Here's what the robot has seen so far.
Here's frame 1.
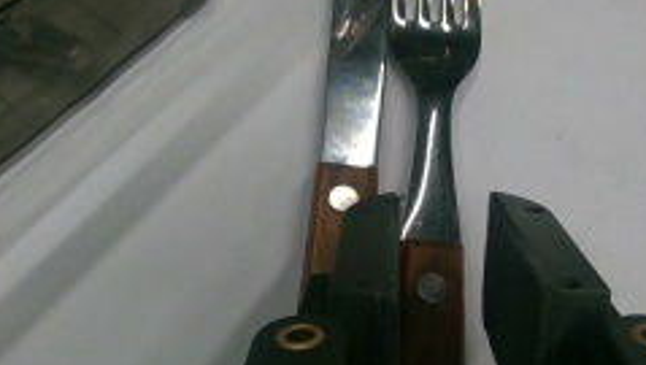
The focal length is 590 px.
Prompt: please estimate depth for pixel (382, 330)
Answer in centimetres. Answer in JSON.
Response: {"result_cm": 7.2}

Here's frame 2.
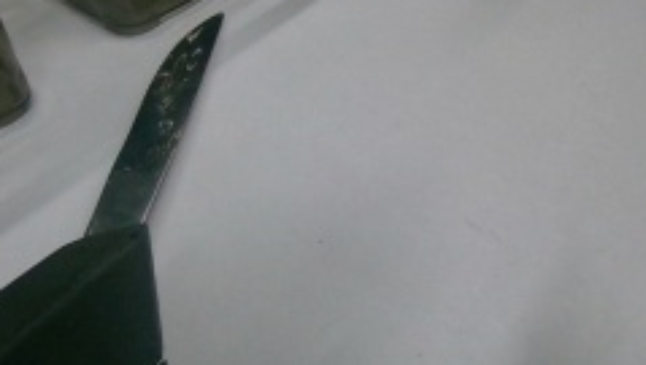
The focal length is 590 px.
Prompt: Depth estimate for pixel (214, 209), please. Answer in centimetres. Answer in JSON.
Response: {"result_cm": 16.2}

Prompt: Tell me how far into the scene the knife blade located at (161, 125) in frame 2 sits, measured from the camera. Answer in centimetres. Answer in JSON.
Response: {"result_cm": 18.0}

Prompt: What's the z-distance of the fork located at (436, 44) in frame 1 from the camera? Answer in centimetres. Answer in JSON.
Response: {"result_cm": 14.5}

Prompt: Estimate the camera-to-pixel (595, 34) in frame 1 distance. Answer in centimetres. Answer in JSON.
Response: {"result_cm": 15.0}

